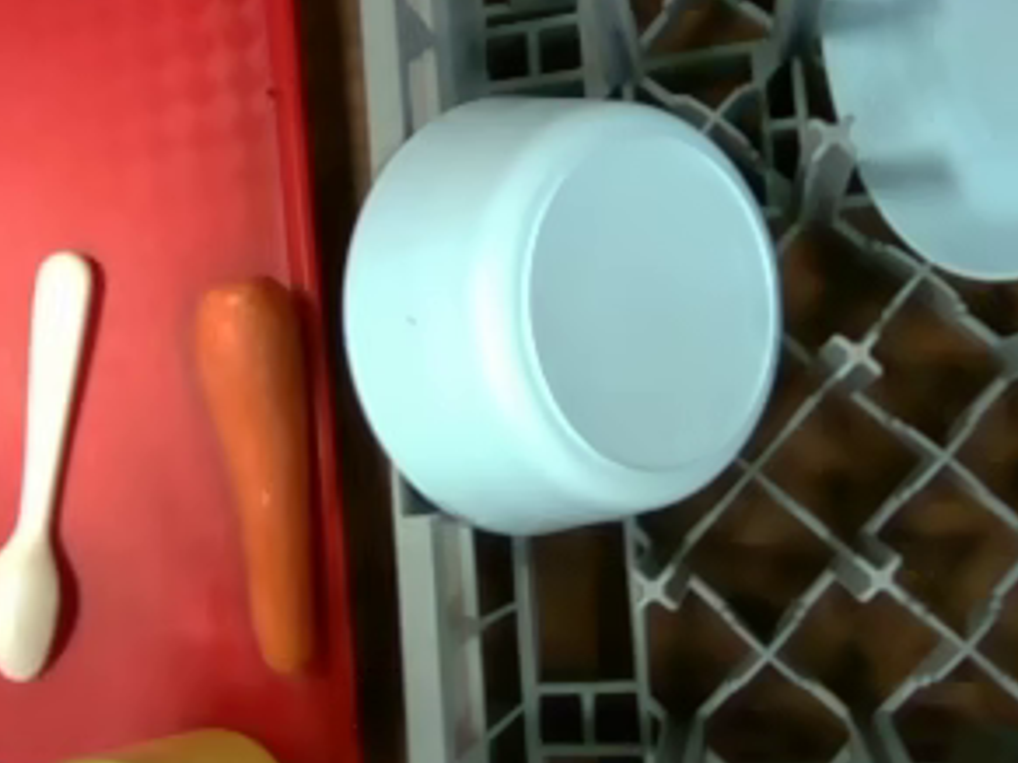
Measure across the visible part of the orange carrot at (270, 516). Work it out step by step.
Real size ~ 12.8 cm
Edges: (240, 284), (291, 669)
Apparent size = sqrt((291 - 240)**2 + (669 - 284)**2) = 388 px
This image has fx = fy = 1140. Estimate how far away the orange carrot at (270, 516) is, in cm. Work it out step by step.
Depth = focal length * real size / apparent size = 1140 * 12.8 / 388 = 37.6 cm
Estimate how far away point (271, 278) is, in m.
0.381
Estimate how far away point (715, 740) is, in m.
0.347
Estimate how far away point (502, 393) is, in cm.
25.4
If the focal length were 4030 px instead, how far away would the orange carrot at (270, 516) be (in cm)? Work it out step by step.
Depth = focal length * real size / apparent size = 4030 * 12.8 / 388 = 132.9 cm
